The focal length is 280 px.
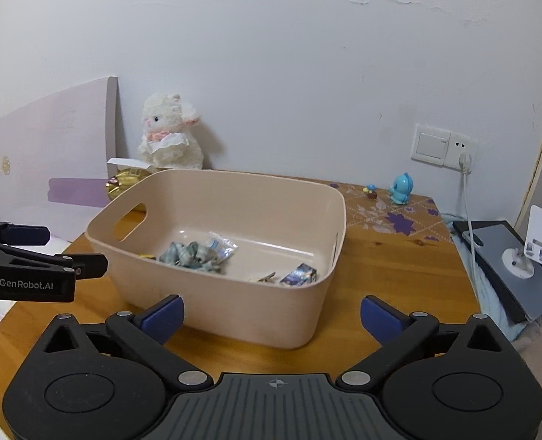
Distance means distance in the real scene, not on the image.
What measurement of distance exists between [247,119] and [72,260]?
1.828ft

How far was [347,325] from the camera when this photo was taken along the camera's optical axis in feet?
1.028

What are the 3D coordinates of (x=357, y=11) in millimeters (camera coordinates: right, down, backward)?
(177, -444, -440)

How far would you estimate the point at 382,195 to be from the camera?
0.608 metres

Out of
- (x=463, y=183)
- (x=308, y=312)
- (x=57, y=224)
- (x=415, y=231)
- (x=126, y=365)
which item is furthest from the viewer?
(x=57, y=224)

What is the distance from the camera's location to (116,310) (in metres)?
0.321

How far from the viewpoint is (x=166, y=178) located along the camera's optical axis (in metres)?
0.419

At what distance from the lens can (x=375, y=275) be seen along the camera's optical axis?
0.386 metres

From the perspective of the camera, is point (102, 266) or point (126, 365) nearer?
point (126, 365)

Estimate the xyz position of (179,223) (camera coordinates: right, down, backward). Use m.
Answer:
(-0.158, 0.006, -0.461)

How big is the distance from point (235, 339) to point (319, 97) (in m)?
0.514

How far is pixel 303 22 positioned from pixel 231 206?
427 mm

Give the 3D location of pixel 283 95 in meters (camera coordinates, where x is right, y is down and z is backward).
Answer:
(0.027, -0.282, -0.582)

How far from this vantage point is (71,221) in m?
0.786

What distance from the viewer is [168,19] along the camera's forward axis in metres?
0.518

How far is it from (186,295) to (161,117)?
459 millimetres

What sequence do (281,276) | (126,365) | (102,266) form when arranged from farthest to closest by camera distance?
(281,276) > (102,266) > (126,365)

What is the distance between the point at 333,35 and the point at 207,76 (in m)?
0.305

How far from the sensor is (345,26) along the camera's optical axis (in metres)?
0.467

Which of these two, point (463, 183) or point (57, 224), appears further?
point (57, 224)

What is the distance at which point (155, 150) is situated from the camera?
1.822 feet

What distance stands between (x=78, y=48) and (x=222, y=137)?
593 millimetres

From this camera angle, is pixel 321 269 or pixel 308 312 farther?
pixel 321 269
